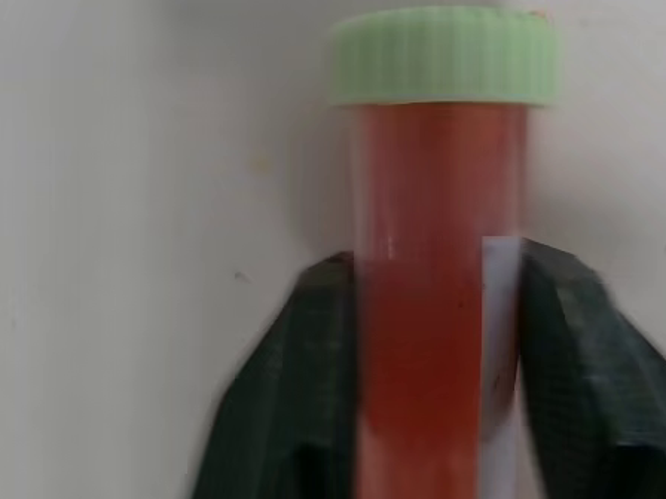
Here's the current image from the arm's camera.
From the viewpoint of this photo, the red tube seen at (430, 300) is 81 mm away.
The camera is separated from the point at (344, 256) by 95 mm.
Relative to the camera, the point at (147, 328) sits at a depth of 121 mm.
Comparing the point at (403, 63) with the point at (579, 195), the nearer to the camera is the point at (403, 63).
The distance between the camera and the point at (414, 210) comes out to 80 mm.
The point at (189, 190) sits 115 mm from the camera.
From the viewpoint of this photo, the point at (471, 352) is 83 mm away.
